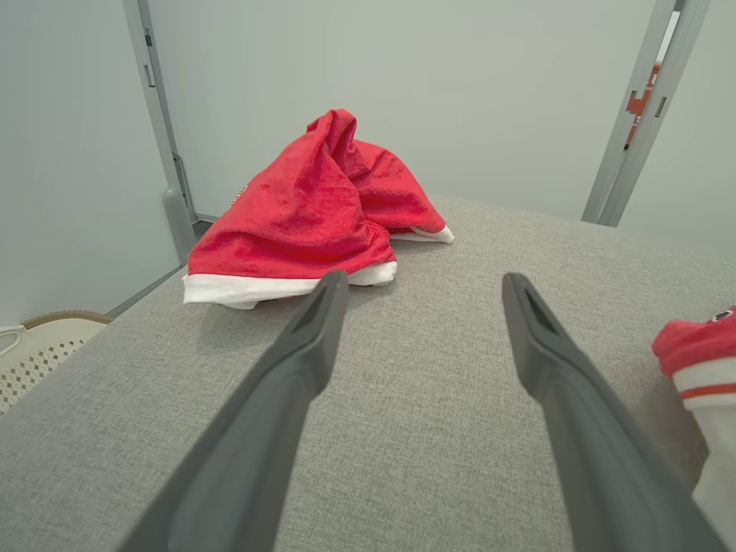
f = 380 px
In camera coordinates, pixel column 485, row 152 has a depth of 72.6 cm.
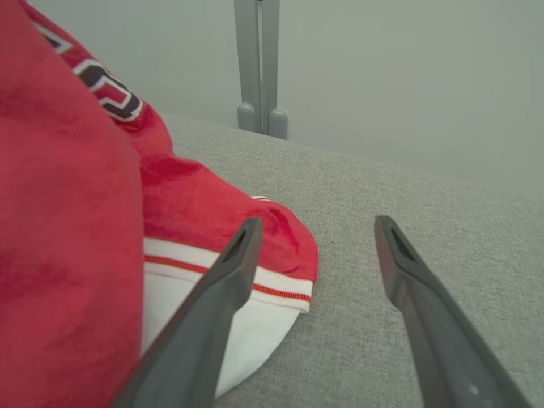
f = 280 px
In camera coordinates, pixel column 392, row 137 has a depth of 53.7 cm.
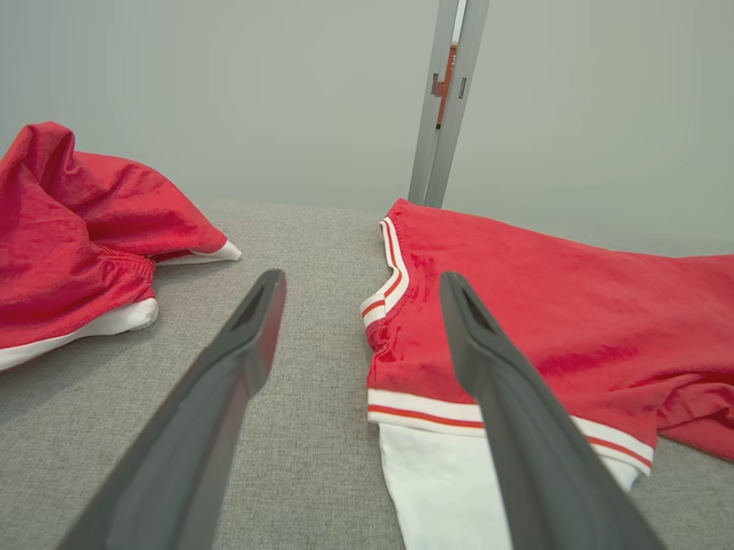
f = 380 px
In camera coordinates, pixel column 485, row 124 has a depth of 70.4 cm.
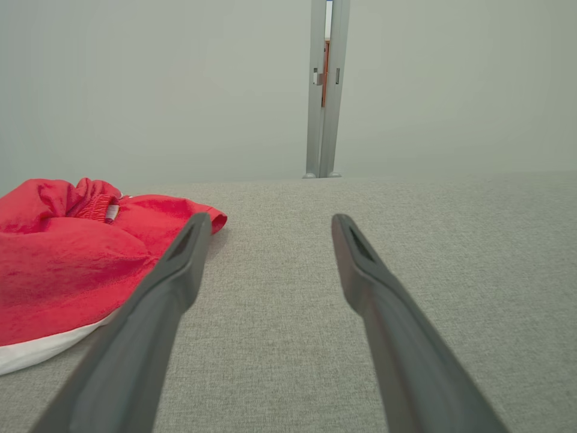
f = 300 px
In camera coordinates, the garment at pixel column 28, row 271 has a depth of 19.0 cm.
